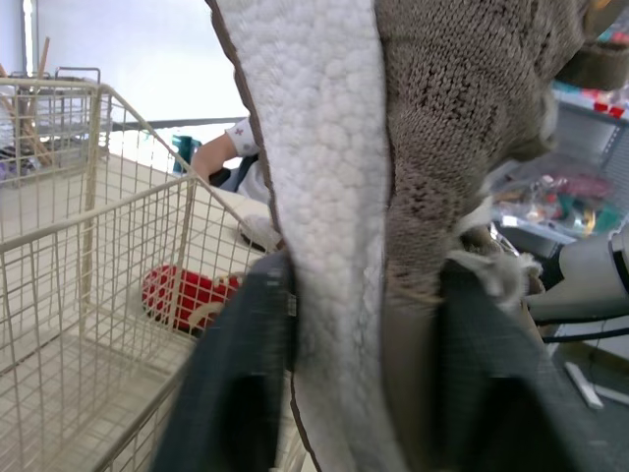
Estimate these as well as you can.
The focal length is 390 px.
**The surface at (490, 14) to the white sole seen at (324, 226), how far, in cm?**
~5 centimetres

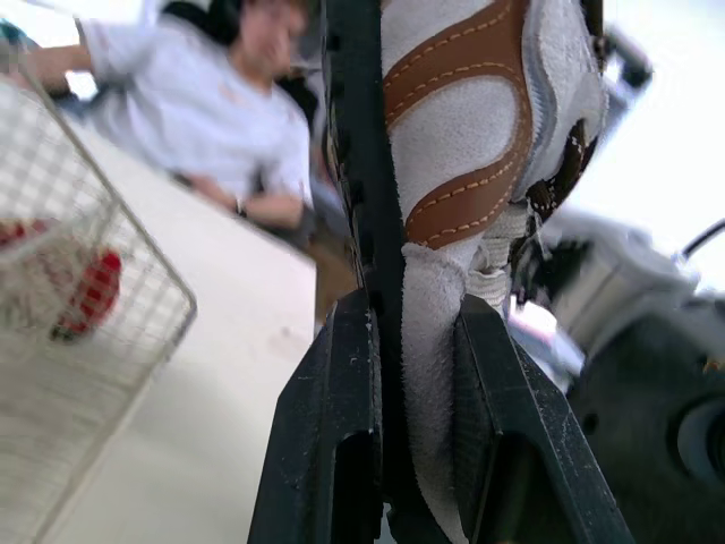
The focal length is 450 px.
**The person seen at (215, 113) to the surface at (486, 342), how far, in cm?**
~110 centimetres

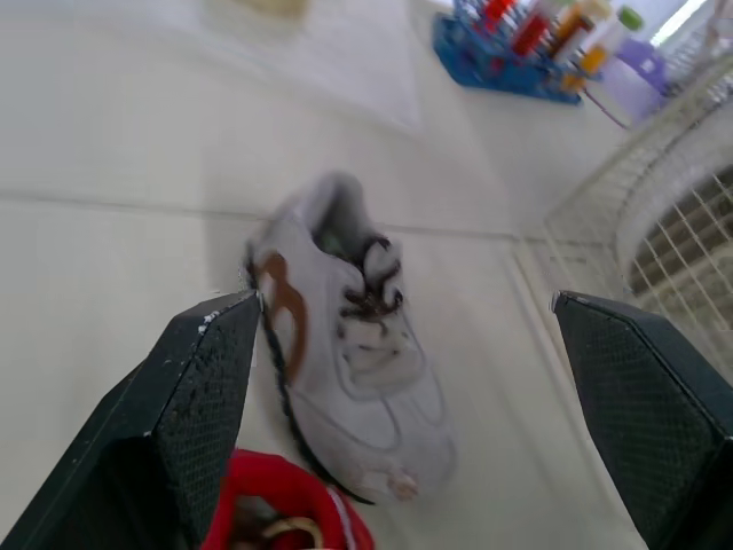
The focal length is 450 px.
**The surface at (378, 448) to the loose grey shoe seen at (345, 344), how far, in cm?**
~5 centimetres

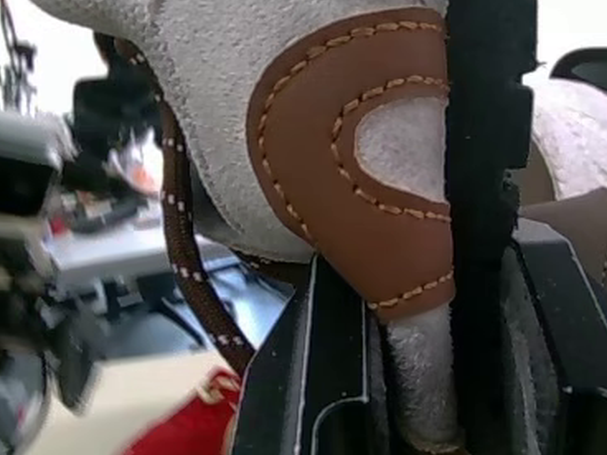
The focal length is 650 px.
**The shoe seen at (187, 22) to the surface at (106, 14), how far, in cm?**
~1 centimetre

